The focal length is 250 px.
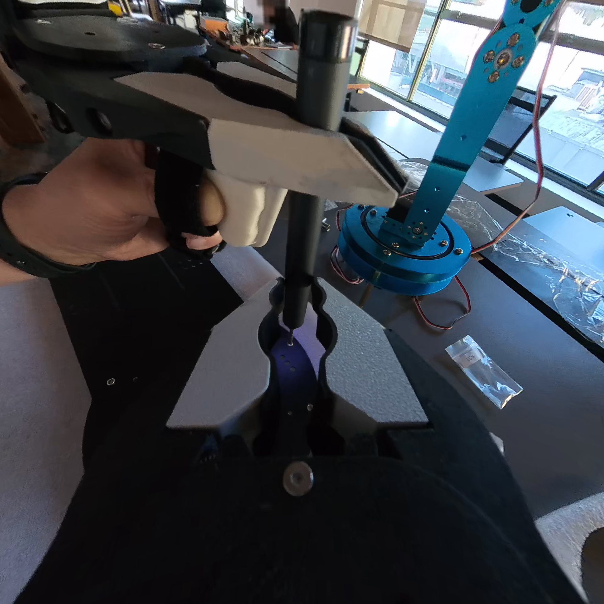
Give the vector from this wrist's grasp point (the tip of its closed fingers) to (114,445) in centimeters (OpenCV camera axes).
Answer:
(-4.3, 4.7, -9.3)

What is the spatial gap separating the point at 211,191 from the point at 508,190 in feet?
11.707

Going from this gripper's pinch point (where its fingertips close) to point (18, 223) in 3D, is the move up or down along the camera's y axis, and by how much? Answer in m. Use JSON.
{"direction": "up", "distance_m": 0.031}

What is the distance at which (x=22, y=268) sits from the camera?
0.163m

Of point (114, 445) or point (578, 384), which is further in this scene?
point (578, 384)

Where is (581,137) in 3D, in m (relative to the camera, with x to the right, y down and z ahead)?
(2.552, -1.508, 2.317)

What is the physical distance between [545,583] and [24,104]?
12.076 ft

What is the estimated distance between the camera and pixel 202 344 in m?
0.089

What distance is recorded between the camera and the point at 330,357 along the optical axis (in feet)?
0.272

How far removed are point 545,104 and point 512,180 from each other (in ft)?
2.180

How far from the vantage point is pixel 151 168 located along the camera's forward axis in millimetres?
125

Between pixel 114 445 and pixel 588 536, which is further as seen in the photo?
pixel 588 536

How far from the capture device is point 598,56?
82.46 inches

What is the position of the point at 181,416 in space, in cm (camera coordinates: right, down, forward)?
(-3.1, 3.0, 6.6)

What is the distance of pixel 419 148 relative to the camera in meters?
1.666

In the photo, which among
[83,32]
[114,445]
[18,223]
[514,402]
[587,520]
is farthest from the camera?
[514,402]

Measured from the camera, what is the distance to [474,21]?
269.1 centimetres

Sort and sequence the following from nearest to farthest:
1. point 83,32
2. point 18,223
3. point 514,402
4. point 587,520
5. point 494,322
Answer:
point 83,32 → point 18,223 → point 587,520 → point 514,402 → point 494,322

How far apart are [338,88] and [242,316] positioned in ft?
0.273

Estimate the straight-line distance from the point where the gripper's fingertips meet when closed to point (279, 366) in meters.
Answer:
0.089

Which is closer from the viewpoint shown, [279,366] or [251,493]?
[251,493]

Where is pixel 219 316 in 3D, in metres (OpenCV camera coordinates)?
(-0.075, 0.013, 0.232)

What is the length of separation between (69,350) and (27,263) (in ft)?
0.254

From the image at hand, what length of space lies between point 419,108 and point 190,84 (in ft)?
14.797

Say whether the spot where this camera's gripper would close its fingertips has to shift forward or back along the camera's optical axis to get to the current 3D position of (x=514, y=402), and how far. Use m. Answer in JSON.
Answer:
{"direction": "forward", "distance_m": 0.073}

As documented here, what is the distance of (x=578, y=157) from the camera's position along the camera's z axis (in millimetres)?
2365

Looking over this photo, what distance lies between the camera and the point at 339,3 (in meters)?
3.671
